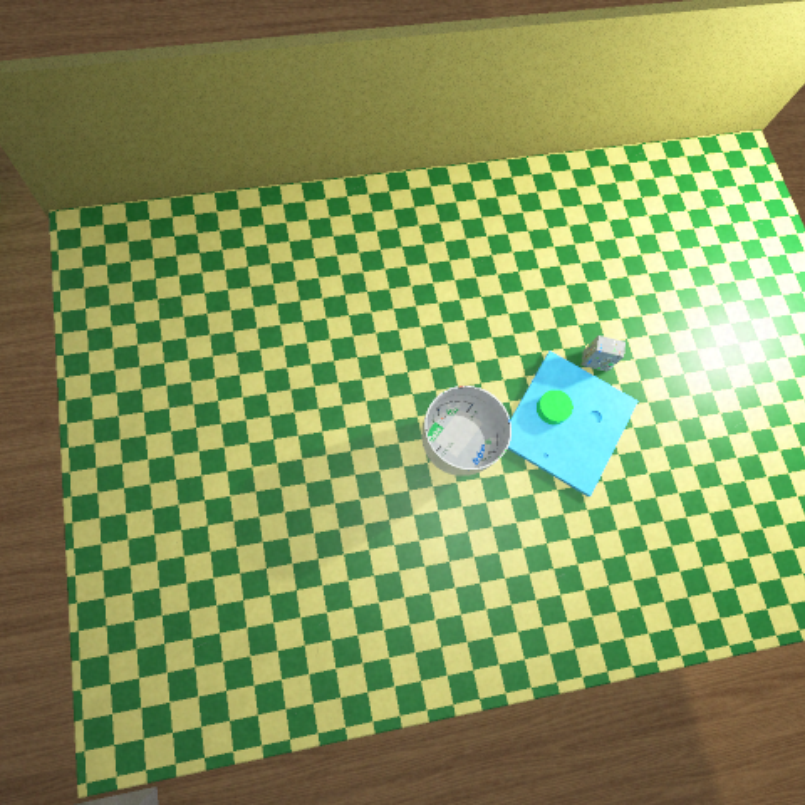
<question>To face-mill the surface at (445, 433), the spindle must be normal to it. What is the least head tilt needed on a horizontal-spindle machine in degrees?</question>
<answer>90°.</answer>
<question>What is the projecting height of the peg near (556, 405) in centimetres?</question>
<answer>2.0 cm.</answer>
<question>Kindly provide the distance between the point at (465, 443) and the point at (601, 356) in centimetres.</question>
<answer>25.6 cm.</answer>
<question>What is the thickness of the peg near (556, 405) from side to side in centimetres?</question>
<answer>5.3 cm.</answer>
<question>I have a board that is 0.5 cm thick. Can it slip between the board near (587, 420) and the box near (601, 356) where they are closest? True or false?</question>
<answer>True.</answer>
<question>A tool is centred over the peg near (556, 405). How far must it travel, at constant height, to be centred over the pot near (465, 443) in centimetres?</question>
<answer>16.8 cm.</answer>
